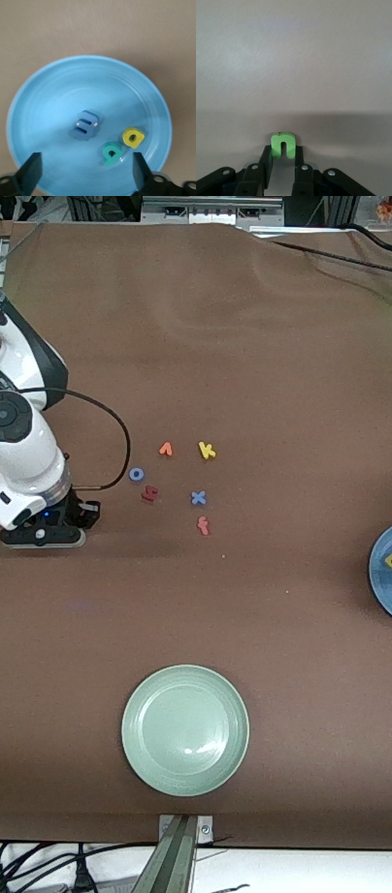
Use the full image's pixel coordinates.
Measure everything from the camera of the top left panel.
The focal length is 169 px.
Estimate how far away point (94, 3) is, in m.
0.194
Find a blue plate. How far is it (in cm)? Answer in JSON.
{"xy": [88, 70], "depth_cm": 19.7}
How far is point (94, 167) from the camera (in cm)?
23.1
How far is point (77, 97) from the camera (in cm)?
21.0
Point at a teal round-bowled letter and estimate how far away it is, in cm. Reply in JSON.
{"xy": [112, 153], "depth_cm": 22.7}
